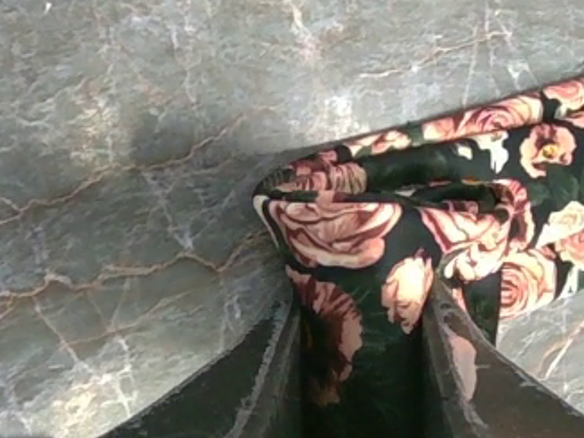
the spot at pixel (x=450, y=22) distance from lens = 178 millimeters
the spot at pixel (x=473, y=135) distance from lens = 181 millimeters
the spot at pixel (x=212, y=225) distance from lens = 157 millimeters
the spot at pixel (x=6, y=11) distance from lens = 129 millimeters
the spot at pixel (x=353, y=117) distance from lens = 169 millimeters
